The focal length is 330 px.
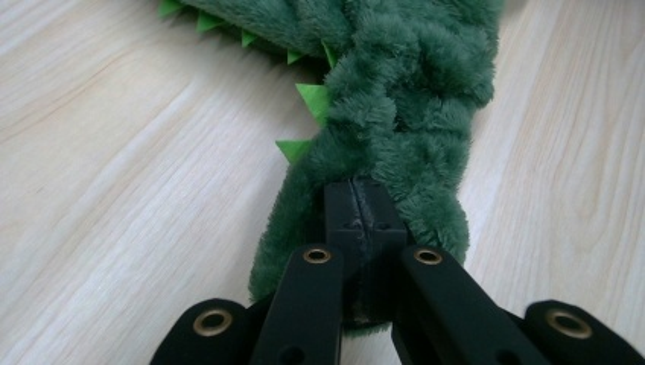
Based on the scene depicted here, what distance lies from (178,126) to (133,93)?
0.074 ft

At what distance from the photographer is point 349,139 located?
9.4 centimetres

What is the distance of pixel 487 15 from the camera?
0.107 meters

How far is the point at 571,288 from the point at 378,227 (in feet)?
0.304

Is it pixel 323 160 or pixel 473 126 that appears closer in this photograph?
pixel 323 160

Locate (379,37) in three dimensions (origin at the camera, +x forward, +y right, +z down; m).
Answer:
(0.092, 0.016, -0.041)

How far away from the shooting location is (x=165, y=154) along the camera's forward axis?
0.378 feet

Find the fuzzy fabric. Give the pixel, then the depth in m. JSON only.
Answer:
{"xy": [403, 92], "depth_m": 0.098}

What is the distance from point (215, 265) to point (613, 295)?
141 mm

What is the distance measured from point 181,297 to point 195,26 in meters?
0.108

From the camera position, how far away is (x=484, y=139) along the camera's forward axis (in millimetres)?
137

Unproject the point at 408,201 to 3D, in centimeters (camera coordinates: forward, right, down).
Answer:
(9.0, 2.3, 0.5)

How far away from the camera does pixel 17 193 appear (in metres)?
0.103

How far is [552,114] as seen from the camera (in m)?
0.148

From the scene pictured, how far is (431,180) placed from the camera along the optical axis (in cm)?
9.3

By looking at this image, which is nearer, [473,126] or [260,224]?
[260,224]

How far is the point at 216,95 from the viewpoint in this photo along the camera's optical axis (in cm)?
12.7
